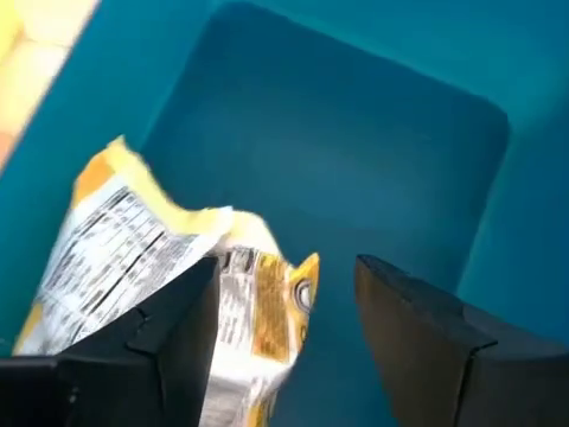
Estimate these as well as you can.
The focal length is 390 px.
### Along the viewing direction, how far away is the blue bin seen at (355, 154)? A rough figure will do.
19 cm

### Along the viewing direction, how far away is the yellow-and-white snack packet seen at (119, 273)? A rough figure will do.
13 cm

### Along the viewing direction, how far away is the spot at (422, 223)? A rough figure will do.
19 cm

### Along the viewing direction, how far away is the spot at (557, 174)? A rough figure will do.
18 cm

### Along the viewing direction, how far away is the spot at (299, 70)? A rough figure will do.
20 cm

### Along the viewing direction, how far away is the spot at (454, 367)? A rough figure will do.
7 cm

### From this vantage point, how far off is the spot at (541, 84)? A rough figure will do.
19 cm

